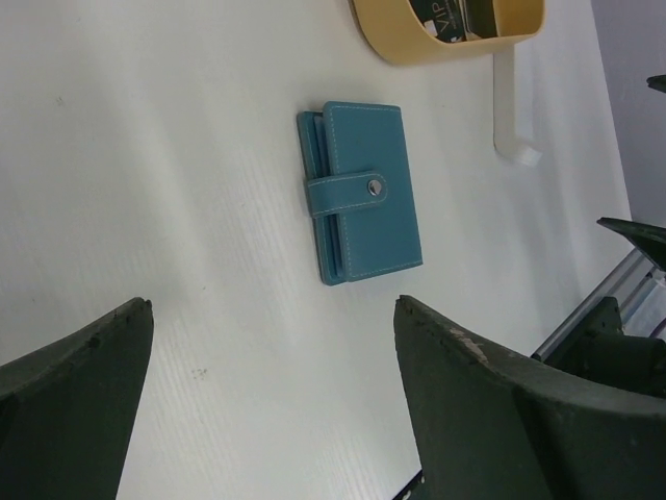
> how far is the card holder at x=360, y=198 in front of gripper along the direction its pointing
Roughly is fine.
11 centimetres
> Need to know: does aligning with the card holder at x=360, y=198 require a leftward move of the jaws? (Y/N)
N
